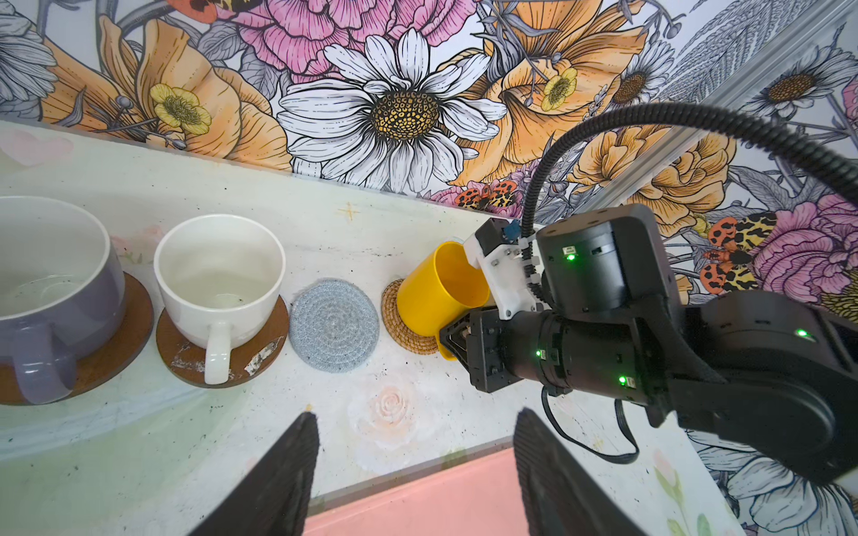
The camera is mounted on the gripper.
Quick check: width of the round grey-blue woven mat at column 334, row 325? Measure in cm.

10.3

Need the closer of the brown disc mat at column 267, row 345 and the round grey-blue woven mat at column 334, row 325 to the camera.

brown disc mat

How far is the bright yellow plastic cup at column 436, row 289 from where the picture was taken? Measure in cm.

32.2

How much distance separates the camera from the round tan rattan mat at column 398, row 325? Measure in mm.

389

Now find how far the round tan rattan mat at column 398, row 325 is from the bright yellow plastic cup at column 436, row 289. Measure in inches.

3.7

